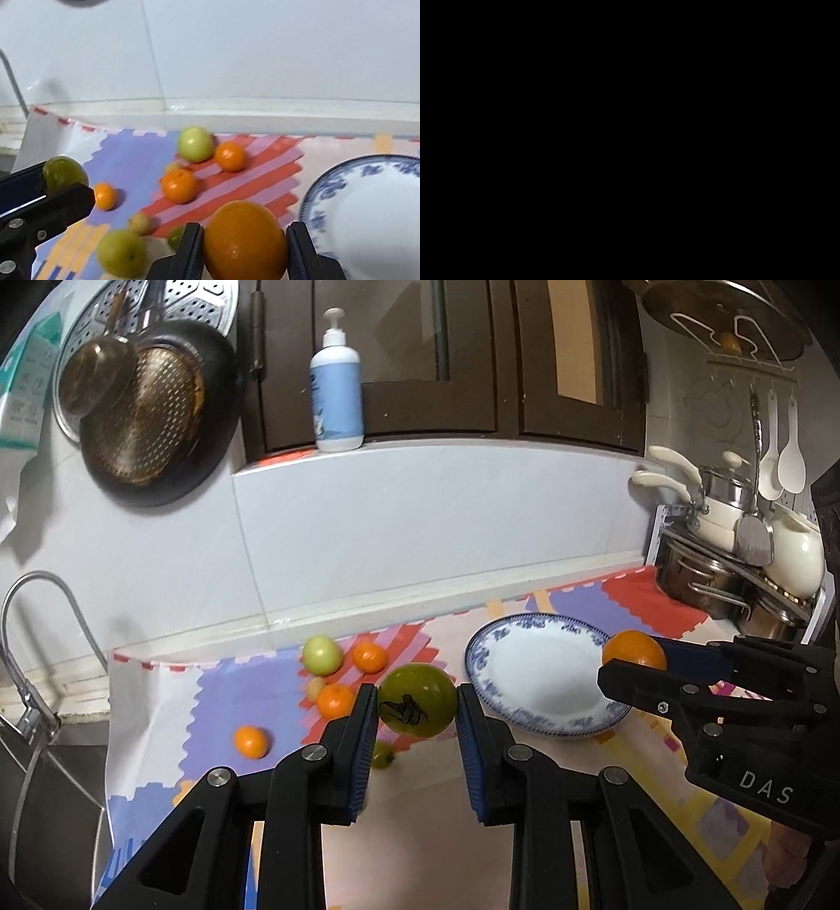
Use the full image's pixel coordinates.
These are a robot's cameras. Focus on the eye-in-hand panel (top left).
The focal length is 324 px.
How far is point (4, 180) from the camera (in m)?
0.130
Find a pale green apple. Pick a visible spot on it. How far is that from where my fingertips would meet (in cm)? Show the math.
Where the fingertips would meet: at (247, 233), depth ≈ 12.9 cm
Pale green apple: at (194, 143), depth ≈ 41.7 cm
Forward = object depth − fingertip depth = 41.7 − 12.9 = 28.8 cm
Right of the fingertips ≈ -6.7 cm
Down from the fingertips ≈ -3.8 cm
Straight-line distance = √(forward² + right² + down²) = √(28.8² + (-6.7)² + (-3.8)²) = 29.8 cm
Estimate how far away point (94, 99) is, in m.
0.512
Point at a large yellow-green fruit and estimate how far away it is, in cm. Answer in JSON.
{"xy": [120, 253], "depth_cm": 27.0}
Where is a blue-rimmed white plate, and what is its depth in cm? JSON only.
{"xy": [392, 235], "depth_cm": 29.3}
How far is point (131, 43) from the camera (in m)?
0.434
